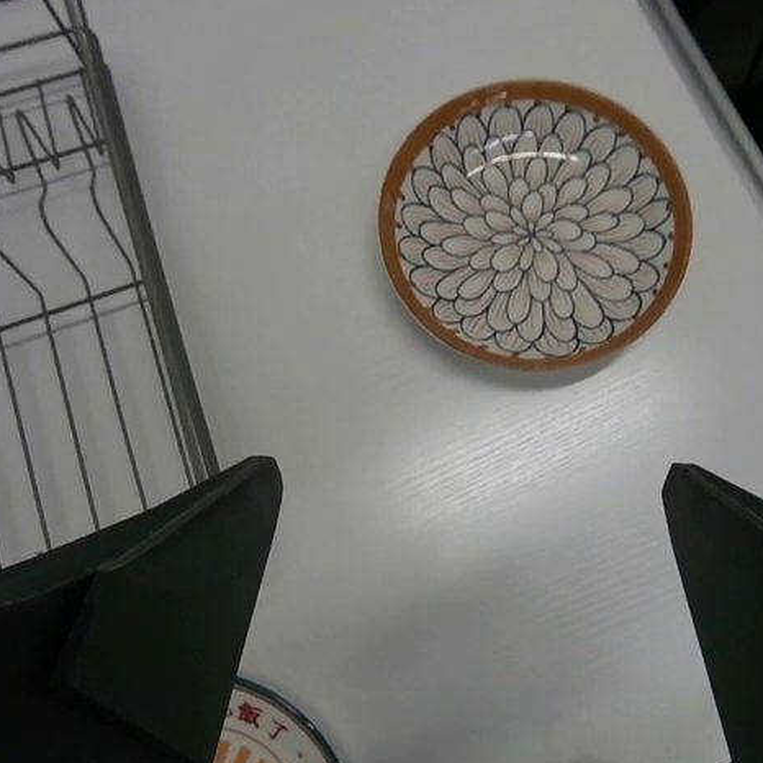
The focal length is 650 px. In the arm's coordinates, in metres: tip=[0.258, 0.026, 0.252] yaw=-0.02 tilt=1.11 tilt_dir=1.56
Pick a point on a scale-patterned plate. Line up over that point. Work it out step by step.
Scale-patterned plate: at (267, 735)
Spot straight below the gripper: (477, 524)
Offset right in the image ≈ -0.125 m
Offset up in the image ≈ -0.122 m
Image right, in the arm's axes = (cos(yaw), sin(yaw)) = (cos(-0.02), sin(-0.02)) = (1.000, -0.020)
Image up, in the arm's axes = (-sin(yaw), cos(yaw)) = (0.020, 1.000)
Move = offset right · image right + offset up · image up = -0.125 · (1.000, -0.020) + (-0.122) · (0.020, 1.000) = (-0.127, -0.119) m
Goal = tip + move = (0.258, 0.026) + (-0.127, -0.119) = (0.131, -0.093) m
Length of the move = √((-0.127)² + (-0.119)²) = 0.174 m
Lined up already (within 0.02 m)? 0.174 ≥ 0.02, so no
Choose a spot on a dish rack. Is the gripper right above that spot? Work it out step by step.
Dish rack: at (76, 426)
Spot straight below the gripper: (477, 524)
Offset right in the image ≈ -0.258 m
Offset up in the image ≈ 0.062 m
Image right, in the arm's axes = (cos(yaw), sin(yaw)) = (cos(-0.02), sin(-0.02)) = (1.000, -0.020)
Image up, in the arm's axes = (-sin(yaw), cos(yaw)) = (0.020, 1.000)
Move = offset right · image right + offset up · image up = -0.258 · (1.000, -0.020) + 0.062 · (0.020, 1.000) = (-0.257, 0.067) m
Goal = tip + move = (0.258, 0.026) + (-0.257, 0.067) = (0.001, 0.093) m
Length of the move = √((-0.257)² + 0.067²) = 0.266 m
Lined up (within 0.02 m)? 0.266 ≥ 0.02, so no
